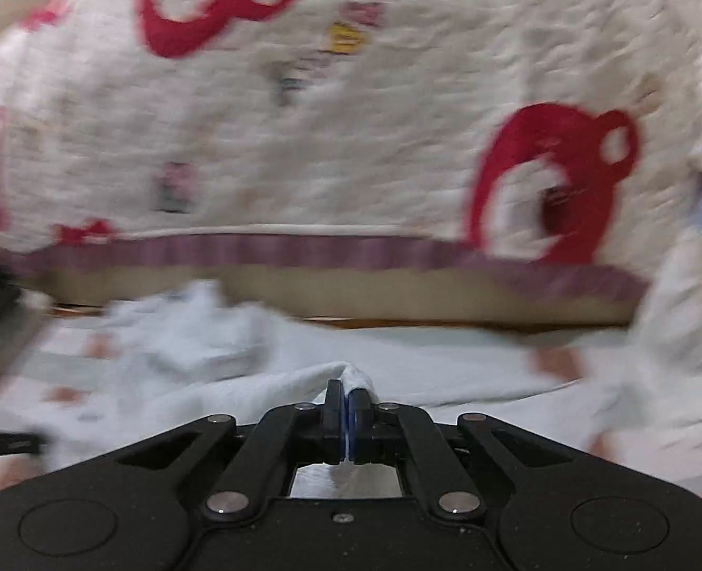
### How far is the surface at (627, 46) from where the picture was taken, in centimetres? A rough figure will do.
around 26 centimetres

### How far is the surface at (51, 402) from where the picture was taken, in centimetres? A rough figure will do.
around 40 centimetres

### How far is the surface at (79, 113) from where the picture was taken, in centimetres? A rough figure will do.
around 41 centimetres

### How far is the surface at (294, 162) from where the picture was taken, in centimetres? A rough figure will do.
around 41 centimetres

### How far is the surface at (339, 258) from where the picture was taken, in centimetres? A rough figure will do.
around 45 centimetres

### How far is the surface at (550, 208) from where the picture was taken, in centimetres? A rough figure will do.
around 35 centimetres

